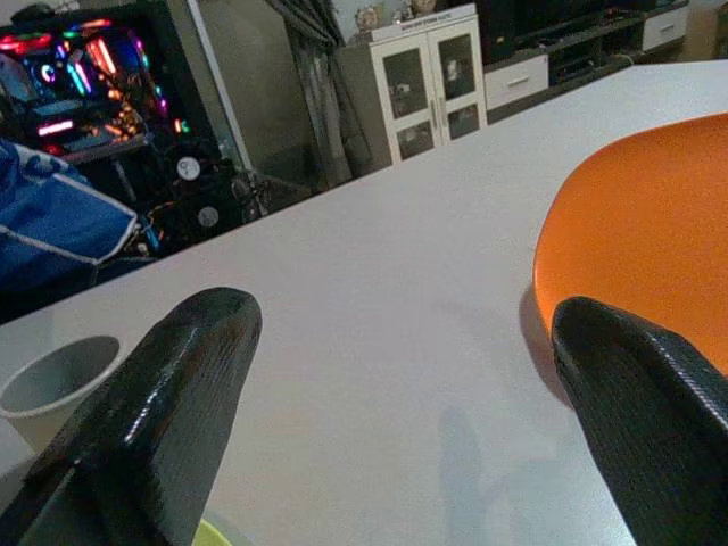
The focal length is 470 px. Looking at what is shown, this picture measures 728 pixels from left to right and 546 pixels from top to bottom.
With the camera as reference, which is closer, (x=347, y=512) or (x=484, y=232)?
(x=347, y=512)

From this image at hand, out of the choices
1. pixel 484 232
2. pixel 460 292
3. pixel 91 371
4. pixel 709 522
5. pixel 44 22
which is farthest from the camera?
pixel 44 22

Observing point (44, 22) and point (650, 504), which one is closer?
point (650, 504)

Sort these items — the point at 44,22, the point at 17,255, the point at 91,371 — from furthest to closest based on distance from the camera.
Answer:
1. the point at 44,22
2. the point at 17,255
3. the point at 91,371

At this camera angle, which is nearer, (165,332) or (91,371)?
(165,332)

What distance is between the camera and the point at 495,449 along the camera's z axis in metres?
0.26

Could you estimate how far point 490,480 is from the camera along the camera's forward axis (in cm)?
24.5

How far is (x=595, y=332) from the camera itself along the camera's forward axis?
0.09m

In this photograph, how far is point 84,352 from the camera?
1.065 feet

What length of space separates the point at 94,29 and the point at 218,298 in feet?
4.02

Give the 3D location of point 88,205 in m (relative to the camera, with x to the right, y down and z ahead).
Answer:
(-0.445, -0.104, 0.726)

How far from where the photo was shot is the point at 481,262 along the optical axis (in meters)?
0.45

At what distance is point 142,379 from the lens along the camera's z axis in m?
0.07

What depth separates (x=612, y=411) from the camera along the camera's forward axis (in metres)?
0.08

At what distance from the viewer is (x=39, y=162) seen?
737 mm

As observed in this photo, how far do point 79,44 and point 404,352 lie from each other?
1105mm

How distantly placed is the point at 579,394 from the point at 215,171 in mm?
994

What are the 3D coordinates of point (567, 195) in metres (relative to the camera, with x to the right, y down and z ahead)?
(0.160, -0.061, 0.371)

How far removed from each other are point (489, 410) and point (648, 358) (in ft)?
0.76

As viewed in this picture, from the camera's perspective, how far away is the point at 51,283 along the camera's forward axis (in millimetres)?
694

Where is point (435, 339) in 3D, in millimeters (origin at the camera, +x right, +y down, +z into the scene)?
(52, 53, 358)

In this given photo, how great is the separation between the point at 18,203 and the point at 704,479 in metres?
0.84

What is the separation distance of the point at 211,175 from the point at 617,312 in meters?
0.99
